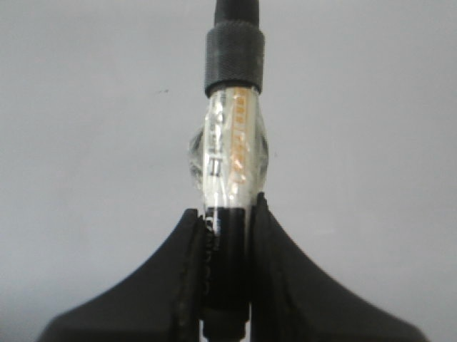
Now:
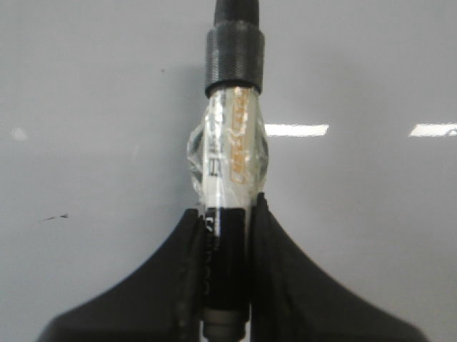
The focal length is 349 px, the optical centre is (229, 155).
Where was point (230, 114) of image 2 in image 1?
moved
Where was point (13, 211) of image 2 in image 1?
[141, 85]
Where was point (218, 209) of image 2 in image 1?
moved
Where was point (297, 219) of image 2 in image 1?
[297, 90]
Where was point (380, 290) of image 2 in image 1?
[342, 130]
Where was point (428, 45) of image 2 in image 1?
out of view
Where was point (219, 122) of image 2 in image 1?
moved
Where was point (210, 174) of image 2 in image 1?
moved
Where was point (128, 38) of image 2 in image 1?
out of view
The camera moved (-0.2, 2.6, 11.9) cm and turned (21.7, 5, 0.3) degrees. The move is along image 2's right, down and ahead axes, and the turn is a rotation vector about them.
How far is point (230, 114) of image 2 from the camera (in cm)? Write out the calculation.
In image 1: it moved, so can't triangulate
Estimated depth ≈ 11.5 cm
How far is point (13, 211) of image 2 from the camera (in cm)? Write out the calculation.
In image 1: (141, 85)
Lens distortion: small
Corrected for the turn = (141, 85) rotated by (-21.7, -5, -0.3) degrees = (108, 219)
Parallax in x = 108 - 13 = 95 px
Pixels from centre = 108 - 229 = -121 px
Depth = (focal length * move right - pixels from centre * move ahead) / parallax = (349 * (-0.2) - (-121) * 11.9) / 95 = (-69.8 - (-1439.9)) / 95 = 1370.1 / 95 = 14.4 cm
